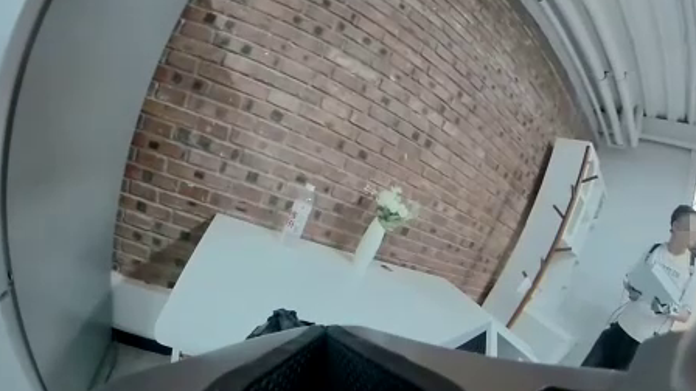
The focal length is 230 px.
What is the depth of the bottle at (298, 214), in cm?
76.8
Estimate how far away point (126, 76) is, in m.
0.43
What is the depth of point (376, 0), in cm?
71.5
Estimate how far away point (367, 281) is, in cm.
79.0
